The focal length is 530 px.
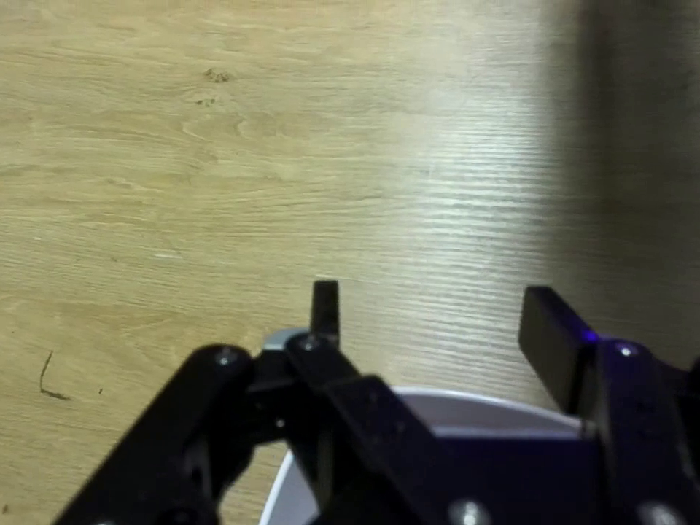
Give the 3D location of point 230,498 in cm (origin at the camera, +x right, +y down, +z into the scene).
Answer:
(-7.1, 13.9, 31.2)

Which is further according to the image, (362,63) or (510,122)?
(362,63)

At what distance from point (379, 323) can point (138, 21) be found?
1.262ft

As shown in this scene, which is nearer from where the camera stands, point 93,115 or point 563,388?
point 563,388

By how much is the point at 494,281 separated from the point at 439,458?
25.1 centimetres

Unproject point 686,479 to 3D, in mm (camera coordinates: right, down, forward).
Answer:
(49, 32, 81)

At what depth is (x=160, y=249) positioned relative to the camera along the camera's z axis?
0.388m

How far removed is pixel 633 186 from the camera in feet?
1.072

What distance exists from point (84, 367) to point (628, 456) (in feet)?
1.196

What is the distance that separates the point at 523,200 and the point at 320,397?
0.889ft

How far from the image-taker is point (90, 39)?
0.506 metres

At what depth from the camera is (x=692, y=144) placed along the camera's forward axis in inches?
12.94

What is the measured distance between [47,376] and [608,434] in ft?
1.258

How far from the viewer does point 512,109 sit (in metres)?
0.366

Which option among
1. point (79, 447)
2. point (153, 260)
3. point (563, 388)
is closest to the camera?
point (563, 388)

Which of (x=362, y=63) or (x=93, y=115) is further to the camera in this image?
(x=93, y=115)

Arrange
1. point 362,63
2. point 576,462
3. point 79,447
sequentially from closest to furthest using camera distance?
point 576,462 < point 79,447 < point 362,63

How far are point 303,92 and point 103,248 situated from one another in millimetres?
196

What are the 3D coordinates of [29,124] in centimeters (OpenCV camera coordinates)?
(-29.4, -12.7, 47.8)

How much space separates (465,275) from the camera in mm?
328

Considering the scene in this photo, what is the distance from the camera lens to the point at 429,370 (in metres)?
0.310

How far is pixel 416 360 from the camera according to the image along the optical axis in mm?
314

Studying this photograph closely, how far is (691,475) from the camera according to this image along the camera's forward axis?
82mm
